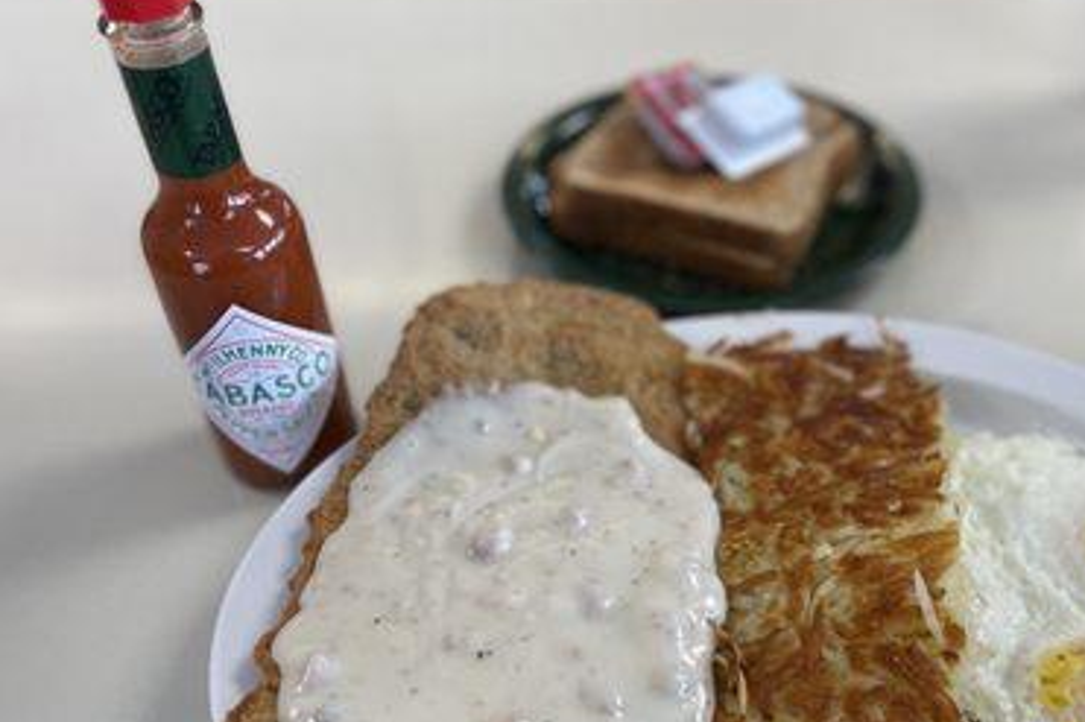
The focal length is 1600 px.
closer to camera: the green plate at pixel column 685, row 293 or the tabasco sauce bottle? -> tabasco sauce bottle
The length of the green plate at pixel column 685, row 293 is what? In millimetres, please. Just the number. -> 157
